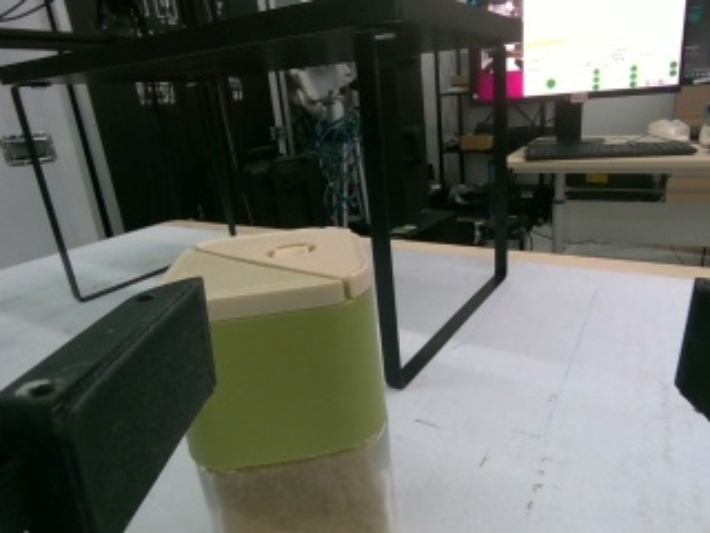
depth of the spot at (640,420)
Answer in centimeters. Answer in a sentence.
Along the camera's viewing axis, the spot at (640,420) is 23.6 cm out.
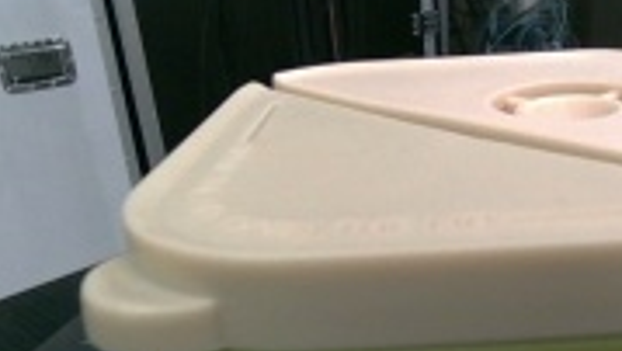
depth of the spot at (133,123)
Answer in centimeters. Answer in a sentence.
Along the camera's viewing axis, the spot at (133,123) is 199.3 cm out.
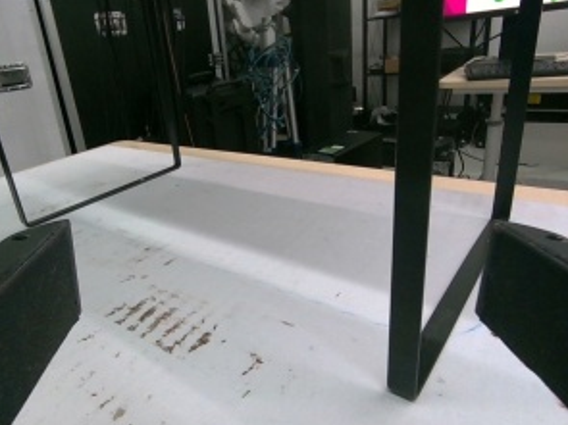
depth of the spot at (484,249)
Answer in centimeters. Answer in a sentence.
Along the camera's viewing axis, the spot at (484,249) is 29.3 cm out.
